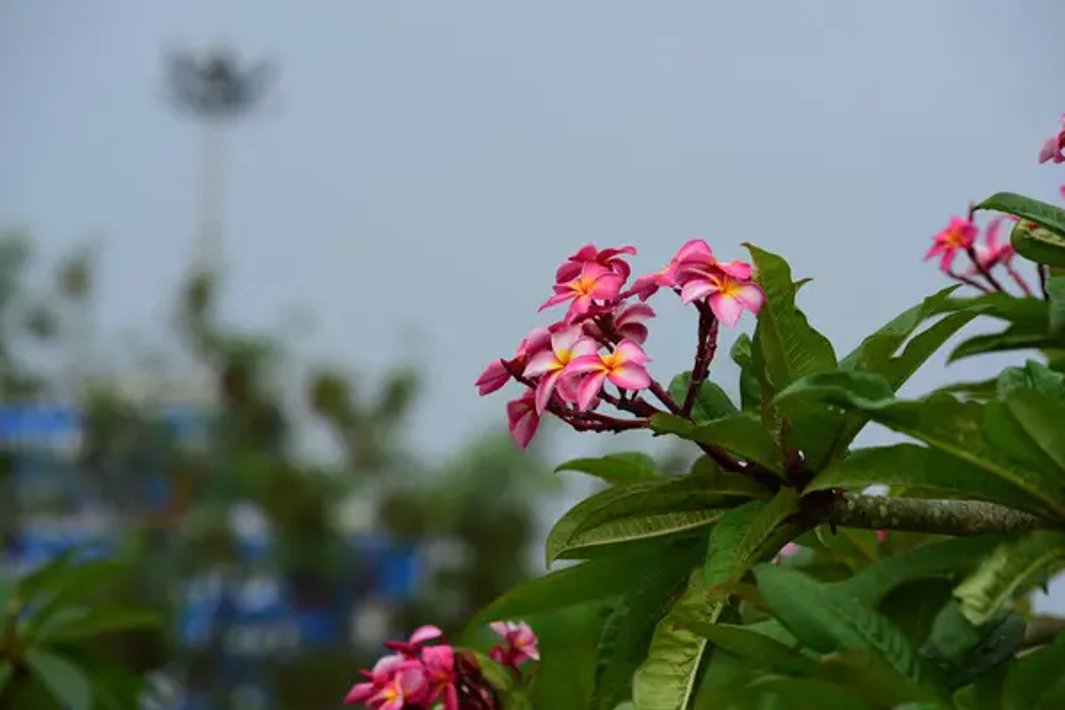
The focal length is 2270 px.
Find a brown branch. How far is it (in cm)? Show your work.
Position in the image: (927, 515)
Opposite edges: (820, 510), (1053, 526)
Size in pixels = sqrt((1053 - 820)**2 + (526 - 510)**2) = 234 px
Actual size ~ 16.4 cm
Distance = focal length * actual size / size in pixels = 2270 * 16.4 / 234 = 159.1 cm
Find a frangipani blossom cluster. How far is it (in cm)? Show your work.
Position in the image: (615, 336)
Opposite edges: (508, 403), (742, 261)
Size in pixels = sqrt((742 - 508)**2 + (403 - 261)**2) = 274 px
Actual size ~ 19.3 cm
Distance = focal length * actual size / size in pixels = 2270 * 19.3 / 274 = 159.9 cm
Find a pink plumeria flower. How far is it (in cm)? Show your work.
Position in the image: (558, 361)
Opposite edges: (536, 412), (581, 329)
Size in pixels = sqrt((581 - 536)**2 + (412 - 329)**2) = 94 px
Actual size ~ 6.6 cm
Distance = focal length * actual size / size in pixels = 2270 * 6.6 / 94 = 159.4 cm
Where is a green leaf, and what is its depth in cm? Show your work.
Position in the image: (920, 476)
Opposite edges: (817, 474), (1041, 506)
Size in pixels = sqrt((1041 - 817)**2 + (506 - 474)**2) = 226 px
Actual size ~ 15.0 cm
Distance = focal length * actual size / size in pixels = 2270 * 15.0 / 226 = 150.7 cm
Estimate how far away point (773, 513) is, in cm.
158.4
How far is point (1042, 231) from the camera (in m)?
1.747
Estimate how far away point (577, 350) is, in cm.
158.2
